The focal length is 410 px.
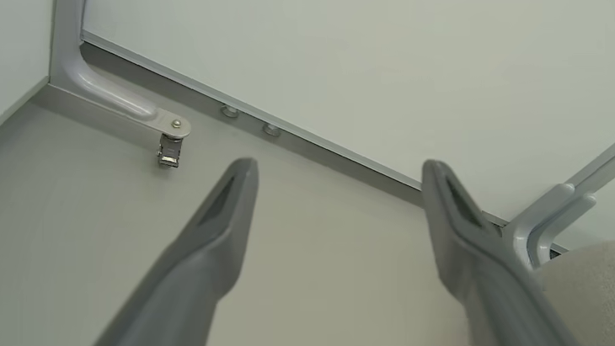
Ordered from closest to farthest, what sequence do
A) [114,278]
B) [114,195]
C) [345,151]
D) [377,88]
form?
[114,278]
[114,195]
[377,88]
[345,151]

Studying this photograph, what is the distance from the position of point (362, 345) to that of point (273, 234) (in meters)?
0.22

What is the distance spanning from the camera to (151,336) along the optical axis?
0.07 meters

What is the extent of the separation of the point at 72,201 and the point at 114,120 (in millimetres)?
154

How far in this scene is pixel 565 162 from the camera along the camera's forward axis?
0.78 metres

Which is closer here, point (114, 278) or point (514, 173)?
point (114, 278)

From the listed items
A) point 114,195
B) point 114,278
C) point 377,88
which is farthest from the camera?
point 377,88

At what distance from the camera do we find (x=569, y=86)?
2.185 ft

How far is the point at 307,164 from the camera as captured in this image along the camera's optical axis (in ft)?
2.79

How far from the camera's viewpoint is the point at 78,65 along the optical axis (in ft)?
1.92

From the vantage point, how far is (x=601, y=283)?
55.4 cm

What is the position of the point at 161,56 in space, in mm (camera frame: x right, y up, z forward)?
(-247, 199, 704)

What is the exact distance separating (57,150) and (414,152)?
60.6 centimetres

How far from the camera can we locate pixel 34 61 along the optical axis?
0.53m

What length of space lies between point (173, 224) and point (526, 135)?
0.64 m

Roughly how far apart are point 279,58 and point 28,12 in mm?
349

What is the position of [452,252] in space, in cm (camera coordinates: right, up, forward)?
(3.0, -1.6, 8.3)

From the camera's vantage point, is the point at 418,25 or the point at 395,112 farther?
the point at 395,112

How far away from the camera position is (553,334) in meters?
0.06

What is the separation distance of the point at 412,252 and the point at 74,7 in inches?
27.31

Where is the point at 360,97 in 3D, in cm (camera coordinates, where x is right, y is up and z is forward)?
(9.7, 13.5, 72.0)

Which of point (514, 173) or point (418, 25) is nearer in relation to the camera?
point (418, 25)

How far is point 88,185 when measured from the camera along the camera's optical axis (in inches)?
24.00
